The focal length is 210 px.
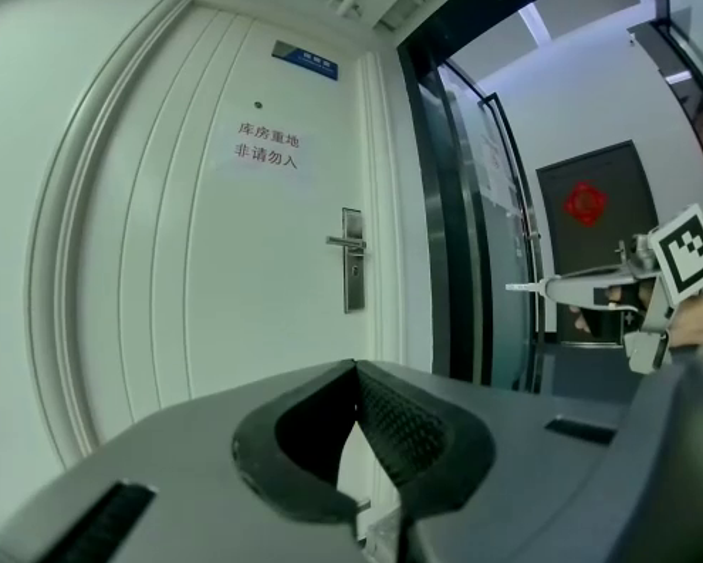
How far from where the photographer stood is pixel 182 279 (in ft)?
1.404

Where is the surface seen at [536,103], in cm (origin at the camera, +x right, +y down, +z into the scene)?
(270.2, -249.0, 182.8)

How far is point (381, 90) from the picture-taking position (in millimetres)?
800

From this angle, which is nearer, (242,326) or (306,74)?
(242,326)

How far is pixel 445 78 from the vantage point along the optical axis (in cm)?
94.2

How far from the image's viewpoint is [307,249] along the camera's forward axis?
2.005 ft

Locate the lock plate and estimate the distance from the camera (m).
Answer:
(352,259), 0.688 m

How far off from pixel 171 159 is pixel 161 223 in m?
0.176

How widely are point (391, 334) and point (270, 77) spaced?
3.381ft

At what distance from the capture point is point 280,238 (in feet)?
1.862

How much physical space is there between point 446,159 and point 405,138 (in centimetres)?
22.9

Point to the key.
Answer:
(531,289)

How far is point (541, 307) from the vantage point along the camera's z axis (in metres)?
1.153

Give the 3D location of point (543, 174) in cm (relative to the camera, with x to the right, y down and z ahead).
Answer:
(276.4, -145.3, 217.9)

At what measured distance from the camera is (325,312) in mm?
631

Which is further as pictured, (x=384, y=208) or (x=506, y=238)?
(x=506, y=238)

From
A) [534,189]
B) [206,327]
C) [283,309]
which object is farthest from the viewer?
[534,189]

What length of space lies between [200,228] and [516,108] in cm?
401.5

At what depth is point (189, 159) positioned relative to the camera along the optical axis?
429 mm
